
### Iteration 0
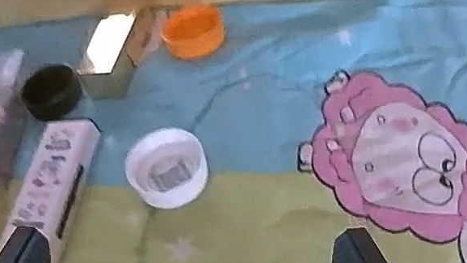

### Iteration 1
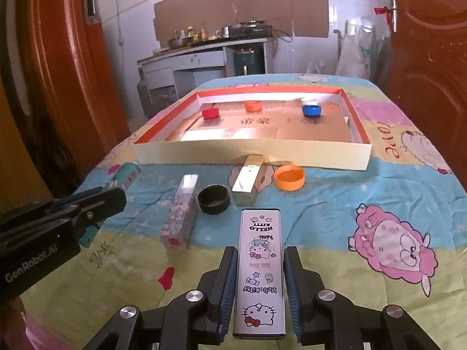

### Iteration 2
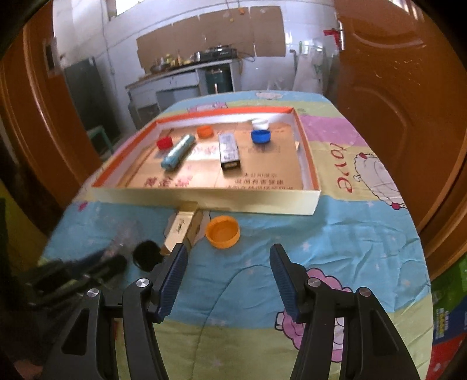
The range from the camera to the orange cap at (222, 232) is 6.4 inches.
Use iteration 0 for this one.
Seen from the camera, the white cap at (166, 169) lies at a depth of 7.5 inches.
